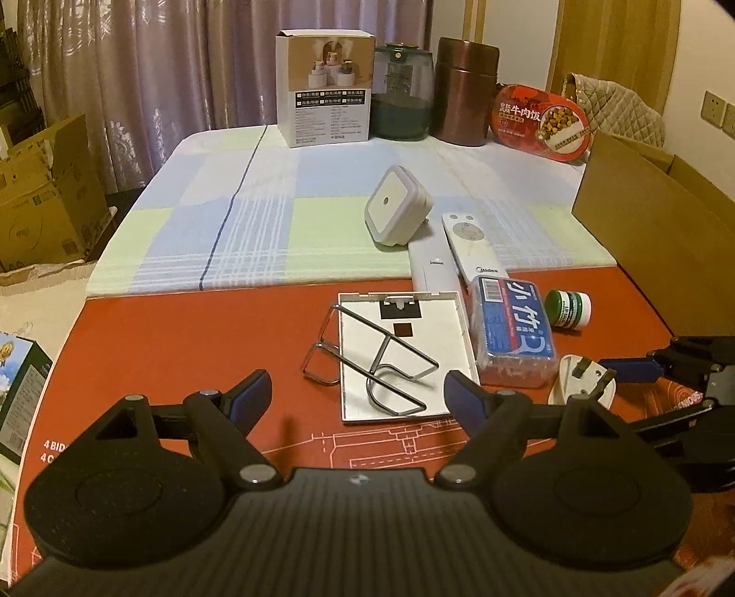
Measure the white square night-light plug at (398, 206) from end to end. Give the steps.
True span: about 6.9 cm
Endpoints: (376, 242), (416, 178)
Span in pixels = sqrt((416 - 376)^2 + (242 - 178)^2) = 75 px
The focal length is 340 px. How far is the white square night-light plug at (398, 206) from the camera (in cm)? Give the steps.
Distance = focal length * true span / span in pixels = 340 * 6.9 / 75 = 31.3 cm
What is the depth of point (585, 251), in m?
0.34
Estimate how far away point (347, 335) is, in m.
0.23
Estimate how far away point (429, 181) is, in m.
0.43
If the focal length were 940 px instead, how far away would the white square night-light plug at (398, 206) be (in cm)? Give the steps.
Distance = focal length * true span / span in pixels = 940 * 6.9 / 75 = 86.5 cm
